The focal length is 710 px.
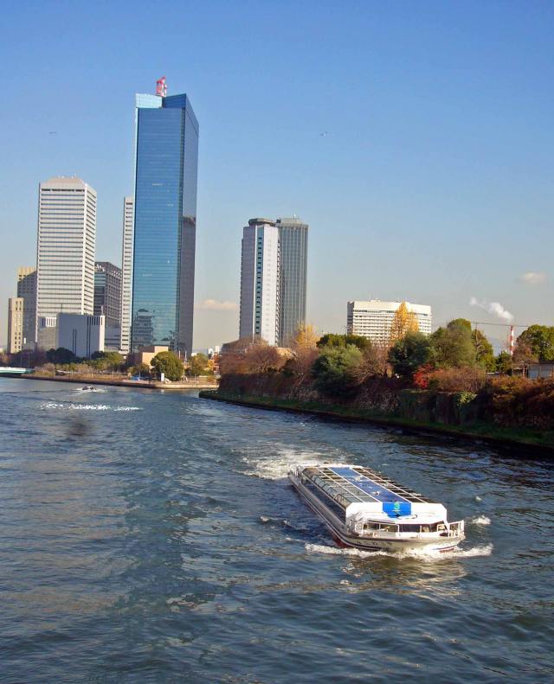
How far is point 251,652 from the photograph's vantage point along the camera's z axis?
47.8 ft

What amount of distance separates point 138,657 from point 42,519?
39.4ft

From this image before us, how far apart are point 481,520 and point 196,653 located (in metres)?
14.9

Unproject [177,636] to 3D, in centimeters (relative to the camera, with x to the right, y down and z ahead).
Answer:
(-216, 637, 1523)

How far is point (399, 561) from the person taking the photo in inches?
817

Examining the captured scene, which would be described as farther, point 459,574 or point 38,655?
point 459,574

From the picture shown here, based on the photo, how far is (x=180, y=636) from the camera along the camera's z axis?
15.2 metres

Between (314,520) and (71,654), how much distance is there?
12952mm

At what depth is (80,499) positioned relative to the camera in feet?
92.2

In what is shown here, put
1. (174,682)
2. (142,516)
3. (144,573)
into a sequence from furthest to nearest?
(142,516) → (144,573) → (174,682)

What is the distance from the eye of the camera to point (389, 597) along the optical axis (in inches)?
706

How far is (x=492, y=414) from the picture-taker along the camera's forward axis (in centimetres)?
5478

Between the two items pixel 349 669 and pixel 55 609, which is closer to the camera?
pixel 349 669

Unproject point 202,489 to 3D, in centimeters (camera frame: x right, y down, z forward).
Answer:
(-330, 649, 3114)

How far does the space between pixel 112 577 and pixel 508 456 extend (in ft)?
106

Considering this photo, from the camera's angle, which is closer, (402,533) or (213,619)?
(213,619)

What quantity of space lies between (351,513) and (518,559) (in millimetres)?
5212

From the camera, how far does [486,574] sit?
20000 millimetres

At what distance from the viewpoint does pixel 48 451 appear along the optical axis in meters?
41.5

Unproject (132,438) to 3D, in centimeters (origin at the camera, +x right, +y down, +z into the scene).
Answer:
(-1013, 681, 4959)

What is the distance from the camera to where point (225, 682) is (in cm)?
1332

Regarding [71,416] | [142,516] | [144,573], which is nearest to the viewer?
[144,573]

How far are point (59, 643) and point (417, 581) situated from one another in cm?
946
